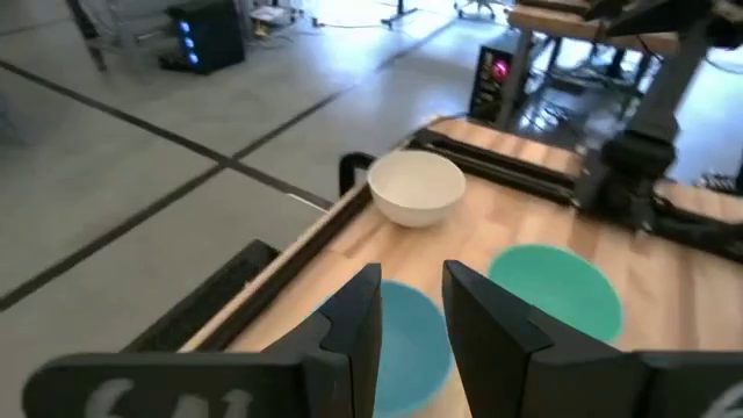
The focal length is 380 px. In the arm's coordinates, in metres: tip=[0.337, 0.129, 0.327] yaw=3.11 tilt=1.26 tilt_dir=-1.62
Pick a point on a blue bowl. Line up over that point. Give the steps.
Blue bowl: pixel (395, 341)
Spot straight below the gripper: below the image
Error right in the image: about 0.025 m
Error up in the image: about 0.171 m
Image right, in the arm's axes = (cos(yaw), sin(yaw)) = (cos(3.11), sin(3.11)) = (-1.000, 0.032)
Image up, in the arm's axes = (-sin(yaw), cos(yaw)) = (-0.032, -1.000)
Move = error right * image right + error up * image up = 0.025 * (-1.000, 0.032) + 0.171 * (-0.032, -1.000) = (-0.030, -0.170) m
New position = tip + move = (0.337, 0.129) + (-0.030, -0.170) = (0.307, -0.041) m
Distance to move = sqrt((-0.030)^2 + (-0.170)^2) = 0.173 m
Lined up already (within 0.02 m)? 0.173 >= 0.02, so no
